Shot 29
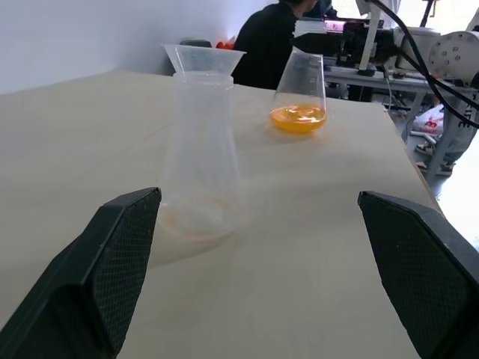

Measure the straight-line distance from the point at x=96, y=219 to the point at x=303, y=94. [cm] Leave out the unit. 41.9
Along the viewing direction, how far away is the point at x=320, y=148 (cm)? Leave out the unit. 44.0
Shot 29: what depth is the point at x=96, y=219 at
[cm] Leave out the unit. 7.2
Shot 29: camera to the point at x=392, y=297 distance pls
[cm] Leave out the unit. 8.2
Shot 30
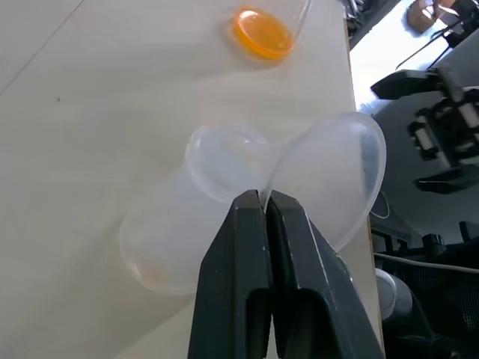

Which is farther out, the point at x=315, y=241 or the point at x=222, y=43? point at x=222, y=43
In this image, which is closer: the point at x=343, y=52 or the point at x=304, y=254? point at x=304, y=254
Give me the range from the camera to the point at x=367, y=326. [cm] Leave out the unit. 5.8
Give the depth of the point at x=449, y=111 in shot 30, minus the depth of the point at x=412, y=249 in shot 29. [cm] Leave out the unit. 16.9
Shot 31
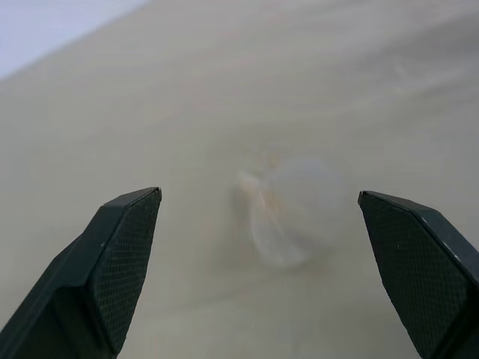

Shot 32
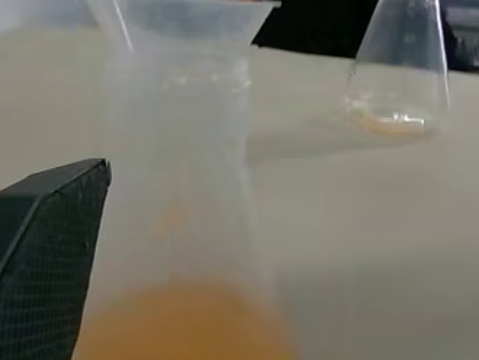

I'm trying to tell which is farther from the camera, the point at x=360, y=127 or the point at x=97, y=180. point at x=360, y=127
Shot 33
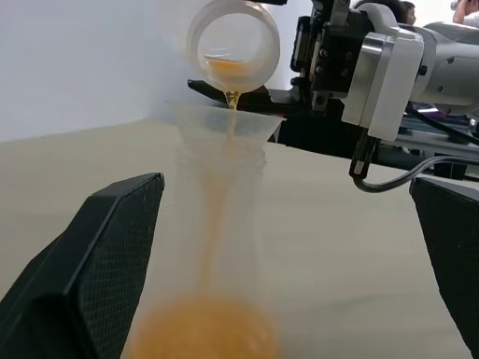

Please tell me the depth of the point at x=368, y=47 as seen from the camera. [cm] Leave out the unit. 18.8
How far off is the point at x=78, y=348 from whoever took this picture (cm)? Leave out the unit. 6.3
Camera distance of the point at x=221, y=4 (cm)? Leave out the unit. 20.6
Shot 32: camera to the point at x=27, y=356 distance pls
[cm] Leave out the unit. 7.0
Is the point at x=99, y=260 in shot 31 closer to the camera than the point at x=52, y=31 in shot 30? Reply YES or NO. YES
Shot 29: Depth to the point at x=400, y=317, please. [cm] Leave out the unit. 7.8
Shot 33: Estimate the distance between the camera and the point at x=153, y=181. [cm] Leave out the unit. 9.7
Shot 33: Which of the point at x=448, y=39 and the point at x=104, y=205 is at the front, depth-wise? point at x=104, y=205
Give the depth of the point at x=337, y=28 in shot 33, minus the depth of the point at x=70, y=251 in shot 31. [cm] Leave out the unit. 13.5
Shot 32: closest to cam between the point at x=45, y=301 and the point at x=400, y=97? point at x=45, y=301
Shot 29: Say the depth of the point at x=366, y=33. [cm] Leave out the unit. 34.4
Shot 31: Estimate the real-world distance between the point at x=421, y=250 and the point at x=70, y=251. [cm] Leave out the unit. 8.0
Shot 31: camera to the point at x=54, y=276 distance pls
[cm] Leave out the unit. 5.8
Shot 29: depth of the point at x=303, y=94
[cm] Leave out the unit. 44.4
